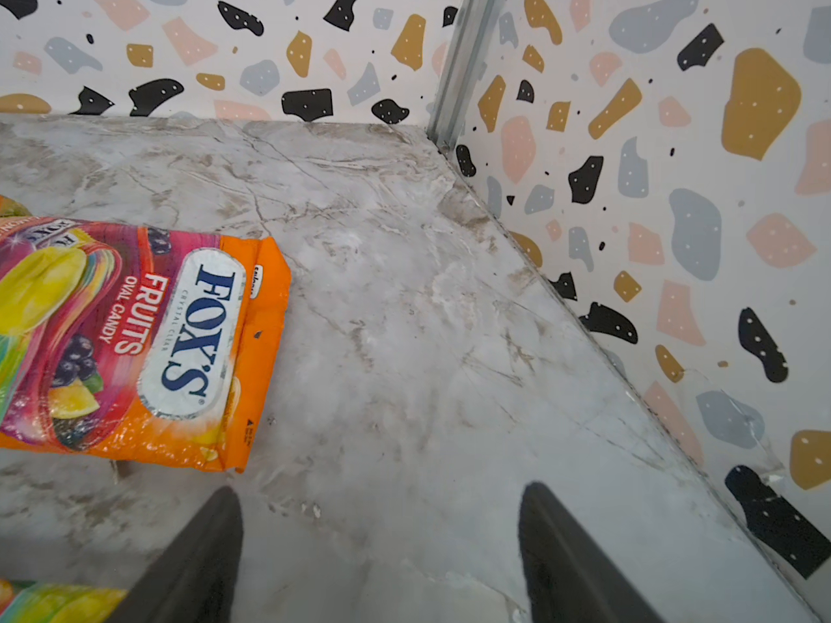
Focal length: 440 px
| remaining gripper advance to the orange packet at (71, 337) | 9.6 centimetres. |
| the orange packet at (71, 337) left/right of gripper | Left. |
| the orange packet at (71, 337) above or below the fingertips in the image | Above. |
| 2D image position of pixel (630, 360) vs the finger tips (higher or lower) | Higher. |
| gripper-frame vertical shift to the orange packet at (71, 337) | Down by 2.8 centimetres. |
